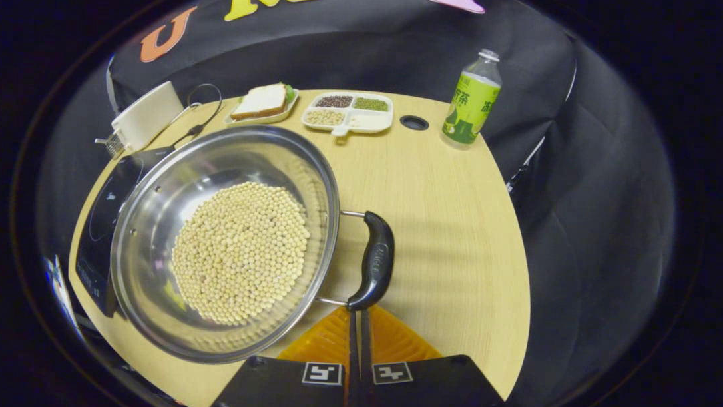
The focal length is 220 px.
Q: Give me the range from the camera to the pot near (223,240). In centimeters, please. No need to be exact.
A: 21 centimeters.
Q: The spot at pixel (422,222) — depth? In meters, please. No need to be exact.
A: 0.25 meters.
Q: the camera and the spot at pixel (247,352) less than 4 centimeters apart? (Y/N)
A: N.
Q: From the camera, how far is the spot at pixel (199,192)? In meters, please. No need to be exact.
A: 0.24 meters.
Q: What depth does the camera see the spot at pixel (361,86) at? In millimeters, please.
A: 565 millimeters.
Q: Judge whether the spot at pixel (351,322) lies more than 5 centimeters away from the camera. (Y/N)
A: Y.
